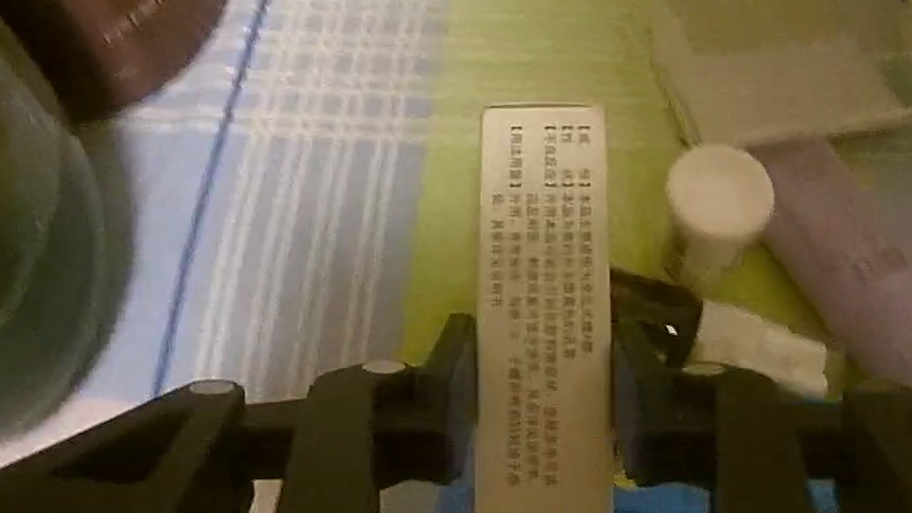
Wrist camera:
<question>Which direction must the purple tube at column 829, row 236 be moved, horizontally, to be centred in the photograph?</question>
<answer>left</answer>
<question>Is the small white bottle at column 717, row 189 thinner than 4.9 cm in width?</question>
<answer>yes</answer>
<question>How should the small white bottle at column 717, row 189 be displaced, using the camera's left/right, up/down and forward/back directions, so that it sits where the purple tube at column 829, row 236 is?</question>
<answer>right by 3.8 cm, down by 1.5 cm and forward by 2.0 cm</answer>
